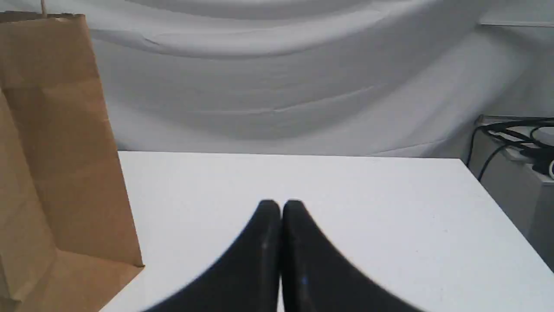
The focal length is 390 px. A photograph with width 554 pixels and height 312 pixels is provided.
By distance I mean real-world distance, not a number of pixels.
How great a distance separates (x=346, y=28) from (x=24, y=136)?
1.699 feet

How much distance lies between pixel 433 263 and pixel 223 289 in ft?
1.245

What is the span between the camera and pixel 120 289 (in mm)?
363

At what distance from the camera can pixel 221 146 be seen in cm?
74.2

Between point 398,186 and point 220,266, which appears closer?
point 220,266

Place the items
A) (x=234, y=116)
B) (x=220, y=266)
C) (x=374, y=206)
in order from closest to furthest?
(x=220, y=266) < (x=374, y=206) < (x=234, y=116)

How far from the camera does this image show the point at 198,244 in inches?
16.61

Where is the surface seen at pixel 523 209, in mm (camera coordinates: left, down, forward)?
(-555, 174, 908)

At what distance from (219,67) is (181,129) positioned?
13.8 centimetres

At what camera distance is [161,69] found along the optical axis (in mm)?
662

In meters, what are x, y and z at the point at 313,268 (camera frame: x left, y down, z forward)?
(-0.006, 0.026, 0.076)

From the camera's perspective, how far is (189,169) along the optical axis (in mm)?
585

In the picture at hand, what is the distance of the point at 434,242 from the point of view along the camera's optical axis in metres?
0.426

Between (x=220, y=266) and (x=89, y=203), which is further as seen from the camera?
(x=89, y=203)

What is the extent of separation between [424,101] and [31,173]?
732 mm

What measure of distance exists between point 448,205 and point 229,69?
1.315 feet

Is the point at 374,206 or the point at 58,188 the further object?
the point at 374,206

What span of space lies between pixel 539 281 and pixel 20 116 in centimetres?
47.7

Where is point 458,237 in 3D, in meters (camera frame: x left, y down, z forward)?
(-0.195, 0.114, 0.434)

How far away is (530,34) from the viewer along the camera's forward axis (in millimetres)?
898

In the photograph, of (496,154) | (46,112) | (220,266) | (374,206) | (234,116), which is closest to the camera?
(220,266)

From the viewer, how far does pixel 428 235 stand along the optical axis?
17.23 inches

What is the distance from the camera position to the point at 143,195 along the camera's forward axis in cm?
51.6
